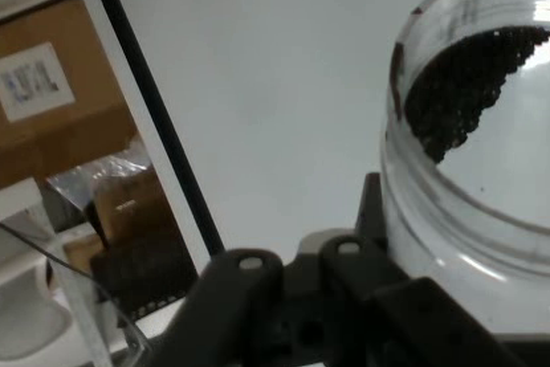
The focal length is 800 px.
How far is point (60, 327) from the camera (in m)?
1.95
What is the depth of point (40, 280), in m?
1.86
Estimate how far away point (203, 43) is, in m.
1.05
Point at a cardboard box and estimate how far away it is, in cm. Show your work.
Pixel: (41, 96)
Edges: (11, 21), (66, 168)
Apparent span = √((66 − 11)² + (168 − 21)²) = 157 px
Actual span ≈ 22.4 cm
Distance = focal length × actual span ÷ apparent span = 800 × 22.4 ÷ 157 = 114.1 cm
